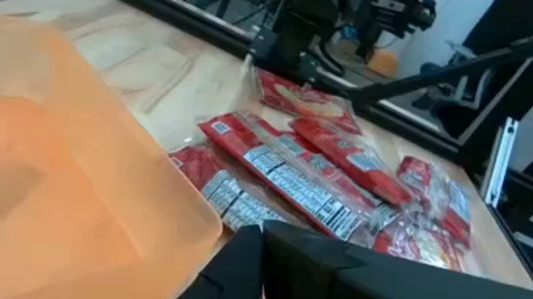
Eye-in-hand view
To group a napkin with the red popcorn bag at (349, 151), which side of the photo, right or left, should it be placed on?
Right.
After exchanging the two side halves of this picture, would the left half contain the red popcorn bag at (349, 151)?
Yes.
